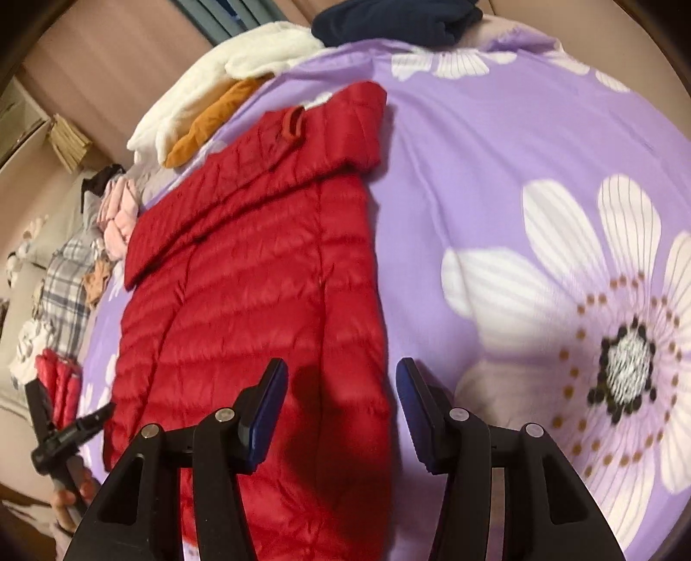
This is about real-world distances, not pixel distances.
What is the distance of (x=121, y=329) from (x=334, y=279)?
0.367 meters

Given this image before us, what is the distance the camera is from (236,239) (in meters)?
0.206

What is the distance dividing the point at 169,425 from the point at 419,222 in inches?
8.20

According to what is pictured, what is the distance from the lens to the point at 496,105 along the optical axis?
0.181m

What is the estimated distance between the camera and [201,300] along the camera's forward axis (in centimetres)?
18.9

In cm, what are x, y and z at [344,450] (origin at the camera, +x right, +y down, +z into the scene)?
(0.0, 6.7, 10.0)

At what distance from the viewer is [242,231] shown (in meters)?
0.205

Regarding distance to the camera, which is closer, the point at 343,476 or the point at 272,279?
the point at 343,476

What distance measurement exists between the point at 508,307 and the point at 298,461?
118 millimetres

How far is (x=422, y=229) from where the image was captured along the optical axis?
14.4 centimetres

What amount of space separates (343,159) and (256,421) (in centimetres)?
17.2

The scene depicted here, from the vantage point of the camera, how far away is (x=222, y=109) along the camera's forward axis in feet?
1.319

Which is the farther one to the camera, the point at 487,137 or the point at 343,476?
the point at 487,137

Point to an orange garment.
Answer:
(207, 116)

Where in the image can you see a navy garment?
[388, 21]

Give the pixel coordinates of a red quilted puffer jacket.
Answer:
(258, 281)

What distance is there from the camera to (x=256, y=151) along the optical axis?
0.239 metres

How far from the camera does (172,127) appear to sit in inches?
16.38

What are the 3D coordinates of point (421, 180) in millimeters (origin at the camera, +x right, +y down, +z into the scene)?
(52, -76, 163)

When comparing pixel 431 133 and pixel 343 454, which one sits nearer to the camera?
pixel 343 454
